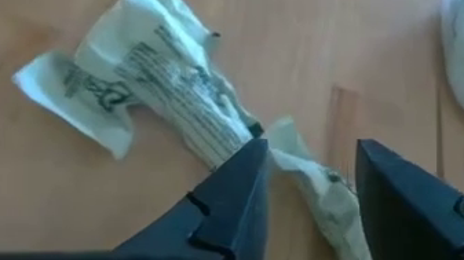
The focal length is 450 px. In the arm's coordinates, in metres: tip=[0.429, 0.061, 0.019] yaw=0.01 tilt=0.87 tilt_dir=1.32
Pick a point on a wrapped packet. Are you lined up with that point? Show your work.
Wrapped packet: pixel (315, 196)
Where the gripper would land, going straight down: (289, 188)
Gap right in the picture ≈ 0.006 m
Gap up in the picture ≈ -0.003 m
Picture right, in the arm's axes = (cos(yaw), sin(yaw)) = (cos(0.01), sin(0.01)) = (1.000, 0.010)
Picture up, in the arm's axes = (-sin(yaw), cos(yaw)) = (-0.010, 1.000)
Move = gap right · picture right + gap up · picture up = 0.006 · (1.000, 0.010) + (-0.003) · (-0.010, 1.000) = (0.006, -0.003) m
Goal = tip + move = (0.429, 0.061) + (0.006, -0.003) = (0.435, 0.058) m
Distance to move = √(0.006² + (-0.003)²) = 0.007 m
Lined up (within 0.02 m)? 0.007 < 0.02, so yes
